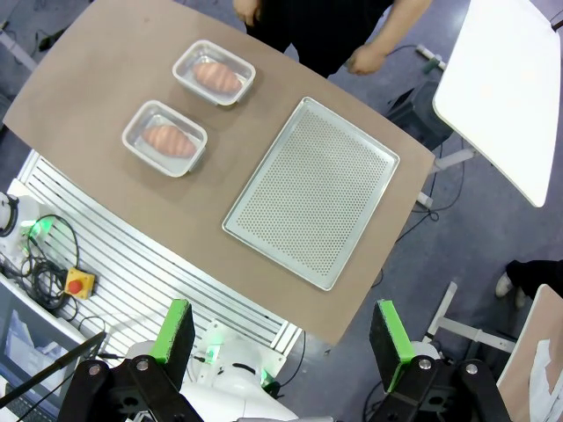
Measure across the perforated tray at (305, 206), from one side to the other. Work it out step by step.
True span ≈ 30.1 cm
Edge pixels: (262, 161), (365, 224)
Apparent span = √((365 − 262)² + (224 − 161)²) = 121 px
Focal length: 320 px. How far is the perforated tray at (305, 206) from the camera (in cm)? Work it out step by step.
Distance = focal length × true span / apparent span = 320 × 30.1 / 121 = 79.6 cm
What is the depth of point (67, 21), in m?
1.59
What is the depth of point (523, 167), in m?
0.90
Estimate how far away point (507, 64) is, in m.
0.93
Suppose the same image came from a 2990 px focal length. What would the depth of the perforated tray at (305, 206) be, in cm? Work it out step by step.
Distance = focal length × true span / apparent span = 2990 × 30.1 / 121 = 743.8 cm
